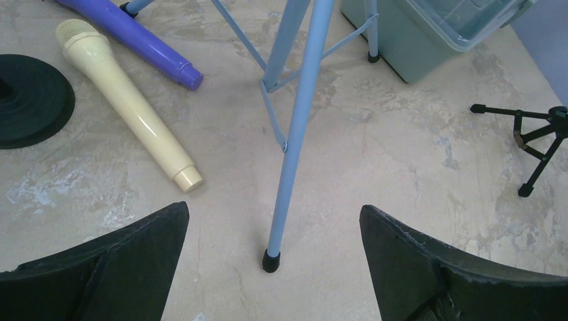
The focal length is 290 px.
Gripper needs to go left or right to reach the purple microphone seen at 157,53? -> Left
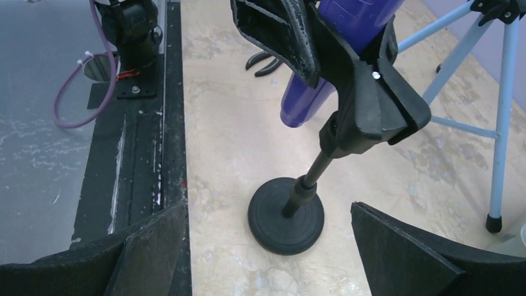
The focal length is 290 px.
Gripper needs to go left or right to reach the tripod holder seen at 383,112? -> Right
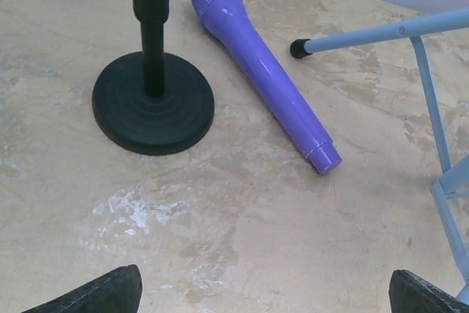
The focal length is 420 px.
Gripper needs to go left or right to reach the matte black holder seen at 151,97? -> Left
